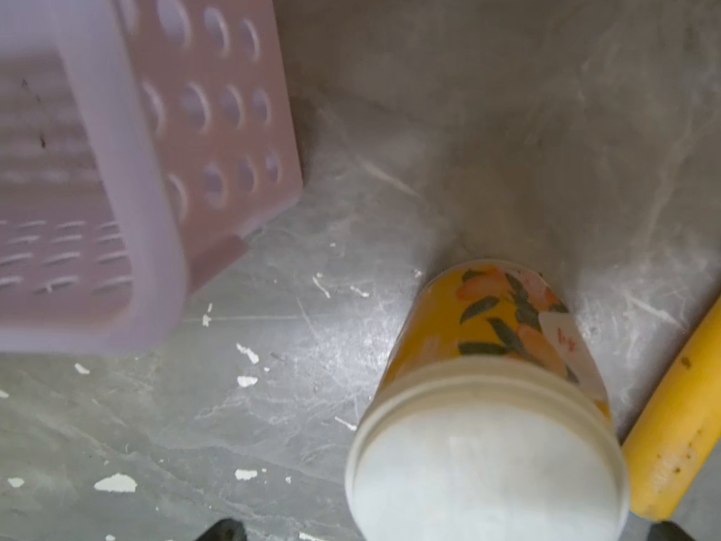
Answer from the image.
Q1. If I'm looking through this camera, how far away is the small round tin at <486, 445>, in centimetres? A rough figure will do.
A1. Maybe 8 centimetres.

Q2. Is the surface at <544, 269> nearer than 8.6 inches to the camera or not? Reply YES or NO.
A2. YES.

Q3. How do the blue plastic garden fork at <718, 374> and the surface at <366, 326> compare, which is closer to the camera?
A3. The nearer one is the blue plastic garden fork at <718, 374>.

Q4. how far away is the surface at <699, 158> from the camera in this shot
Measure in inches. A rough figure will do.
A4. 5 inches.

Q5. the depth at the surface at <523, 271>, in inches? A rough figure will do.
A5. Depth: 5 inches.

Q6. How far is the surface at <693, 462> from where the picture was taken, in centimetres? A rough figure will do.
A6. About 12 centimetres from the camera.

